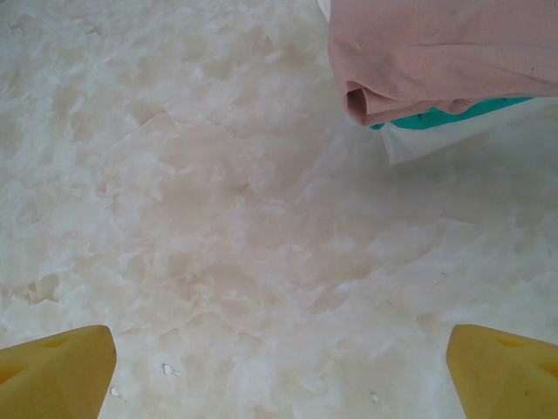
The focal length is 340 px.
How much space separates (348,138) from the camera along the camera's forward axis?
270 mm

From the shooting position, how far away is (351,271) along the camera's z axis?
24.1 cm

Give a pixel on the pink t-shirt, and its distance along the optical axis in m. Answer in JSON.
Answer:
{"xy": [436, 52], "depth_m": 0.175}

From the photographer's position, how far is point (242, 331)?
0.830ft

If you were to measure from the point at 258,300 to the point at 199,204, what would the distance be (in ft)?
0.33

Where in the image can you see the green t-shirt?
(426, 120)

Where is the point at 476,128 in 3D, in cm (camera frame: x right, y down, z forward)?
(13.1, -5.6, 22.5)

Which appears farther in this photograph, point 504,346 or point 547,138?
point 547,138

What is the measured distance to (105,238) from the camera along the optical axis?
0.32 m

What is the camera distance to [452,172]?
0.24m

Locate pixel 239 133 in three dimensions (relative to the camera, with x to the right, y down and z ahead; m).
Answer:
(-0.035, -0.070, 0.305)

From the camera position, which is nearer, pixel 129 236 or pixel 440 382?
pixel 440 382

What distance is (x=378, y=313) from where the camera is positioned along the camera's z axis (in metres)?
0.23

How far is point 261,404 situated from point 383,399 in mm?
81

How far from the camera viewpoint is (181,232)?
0.29 m

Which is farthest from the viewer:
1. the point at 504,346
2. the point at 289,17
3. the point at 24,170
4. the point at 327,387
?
the point at 24,170

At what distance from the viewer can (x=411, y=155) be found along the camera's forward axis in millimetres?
248

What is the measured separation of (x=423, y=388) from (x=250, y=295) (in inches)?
5.09

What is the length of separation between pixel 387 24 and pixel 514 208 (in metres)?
0.14
